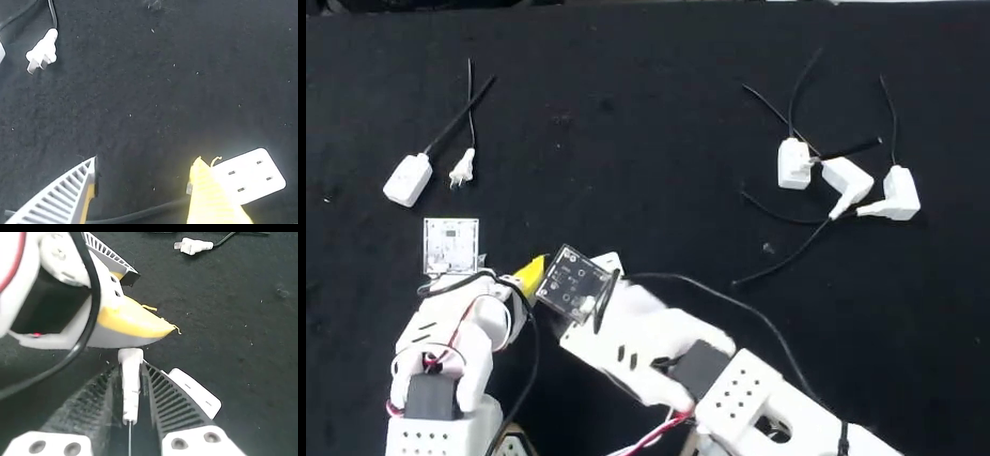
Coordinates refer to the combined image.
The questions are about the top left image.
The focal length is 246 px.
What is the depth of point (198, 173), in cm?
10.5
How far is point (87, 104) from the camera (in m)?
0.21
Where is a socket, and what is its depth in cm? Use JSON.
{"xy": [248, 176], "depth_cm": 16.6}
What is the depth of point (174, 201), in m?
0.18
